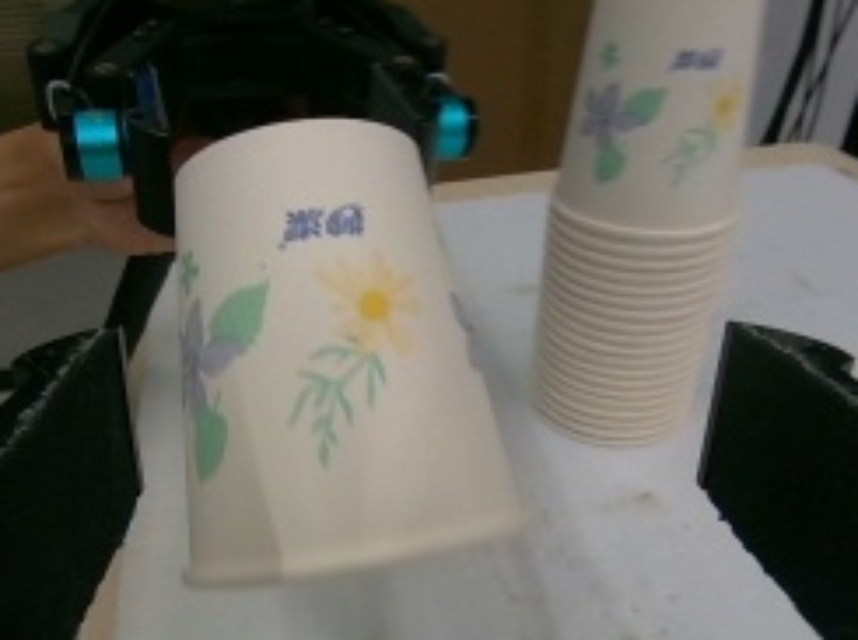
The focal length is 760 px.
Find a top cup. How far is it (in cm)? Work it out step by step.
Location: (656, 124)
Edge pixels: (577, 94), (743, 118)
Apparent span = sqrt((743 - 577)**2 + (118 - 94)**2) = 168 px
Physical span ~ 5.6 cm
Distance = focal length * physical span / apparent span = 760 * 5.6 / 168 = 25.3 cm
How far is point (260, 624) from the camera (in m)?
0.271
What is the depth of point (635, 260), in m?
0.281
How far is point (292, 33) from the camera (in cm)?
22.7
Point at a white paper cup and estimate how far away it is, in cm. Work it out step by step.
Location: (348, 473)
Edge pixels: (290, 122), (357, 568)
Apparent span = sqrt((357 - 290)**2 + (568 - 122)**2) = 451 px
Physical span ~ 8.0 cm
Distance = focal length * physical span / apparent span = 760 * 8.0 / 451 = 13.5 cm
